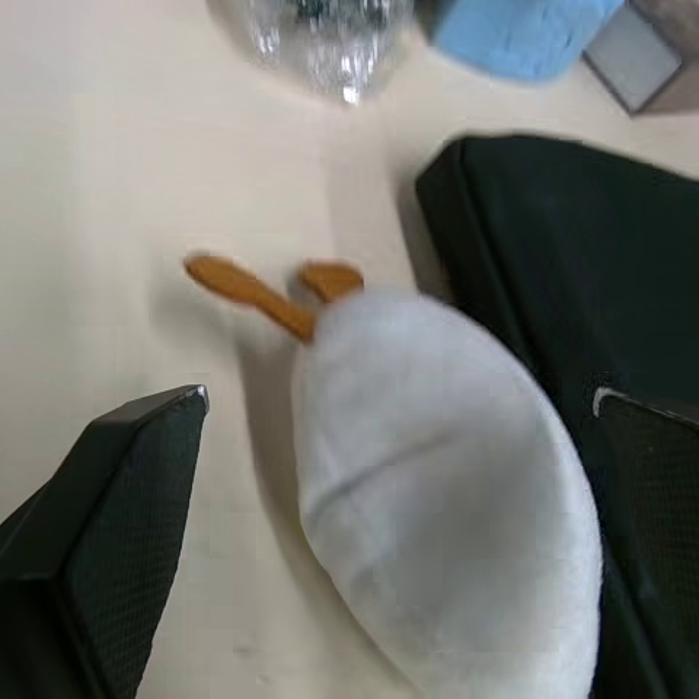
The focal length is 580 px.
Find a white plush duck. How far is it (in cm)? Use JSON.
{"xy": [452, 524], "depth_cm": 10.9}
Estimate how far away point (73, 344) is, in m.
0.13
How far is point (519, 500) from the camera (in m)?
0.11
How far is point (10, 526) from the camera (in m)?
0.06
